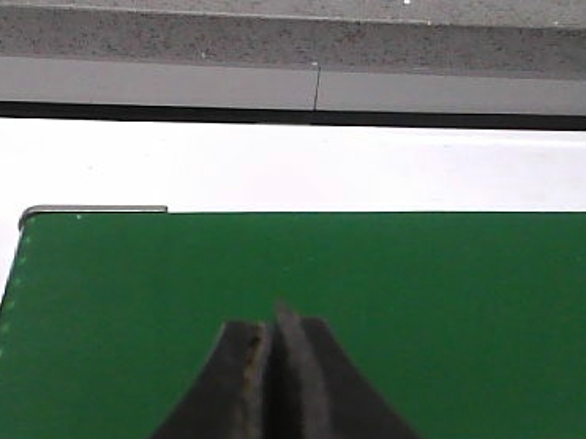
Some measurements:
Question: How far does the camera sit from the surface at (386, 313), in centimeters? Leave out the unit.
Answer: 38.7

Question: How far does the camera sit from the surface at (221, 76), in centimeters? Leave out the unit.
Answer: 59.9

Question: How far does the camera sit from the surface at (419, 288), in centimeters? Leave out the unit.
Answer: 40.2

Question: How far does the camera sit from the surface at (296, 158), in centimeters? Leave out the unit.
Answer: 59.2

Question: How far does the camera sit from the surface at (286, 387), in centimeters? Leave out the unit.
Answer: 10.9

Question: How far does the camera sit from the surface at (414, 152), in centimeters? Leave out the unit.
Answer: 61.0

